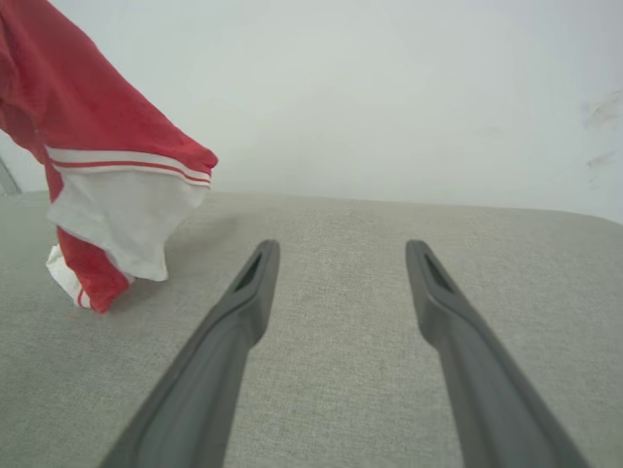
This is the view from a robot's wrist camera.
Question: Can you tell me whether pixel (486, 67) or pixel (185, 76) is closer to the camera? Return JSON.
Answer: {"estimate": "pixel (486, 67)"}

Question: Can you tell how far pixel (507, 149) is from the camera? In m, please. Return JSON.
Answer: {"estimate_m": 0.558}

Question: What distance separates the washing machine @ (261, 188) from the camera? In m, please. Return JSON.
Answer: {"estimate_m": null}

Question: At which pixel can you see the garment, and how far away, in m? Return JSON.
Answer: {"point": [86, 156], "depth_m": 0.247}

